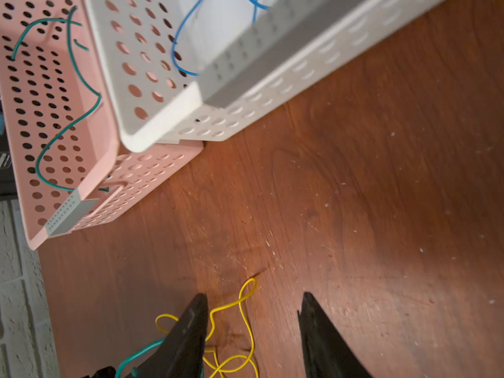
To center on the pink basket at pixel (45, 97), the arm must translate left.
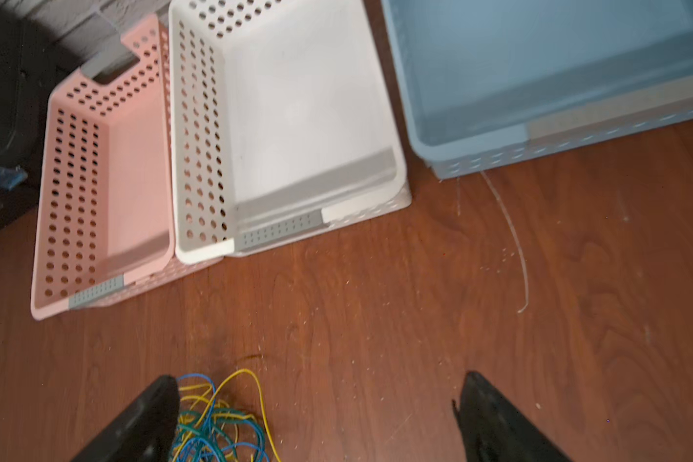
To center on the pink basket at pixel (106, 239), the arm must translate left.
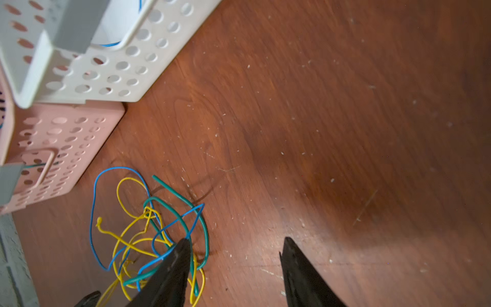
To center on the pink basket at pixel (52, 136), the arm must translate left.
